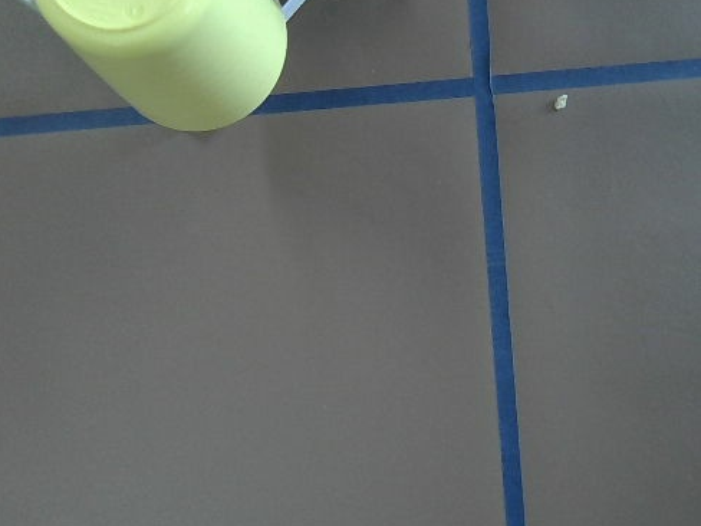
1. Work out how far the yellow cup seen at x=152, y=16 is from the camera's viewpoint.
The yellow cup seen at x=152, y=16 sits about 19.7 centimetres away.
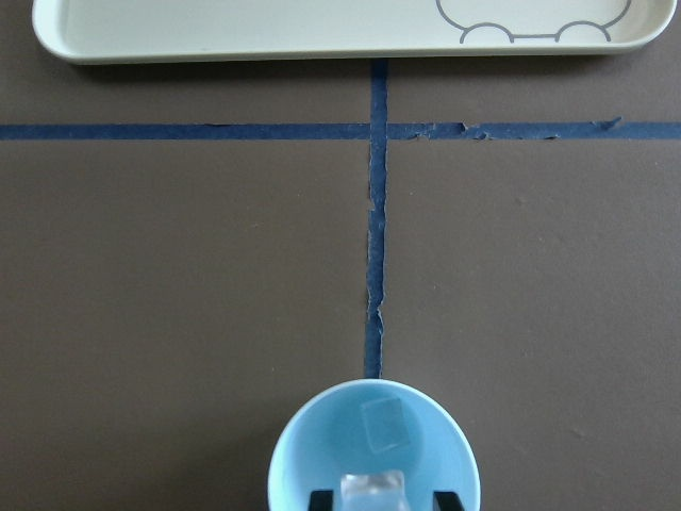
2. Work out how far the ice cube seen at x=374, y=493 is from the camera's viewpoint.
The ice cube seen at x=374, y=493 sits about 19.9 centimetres away.
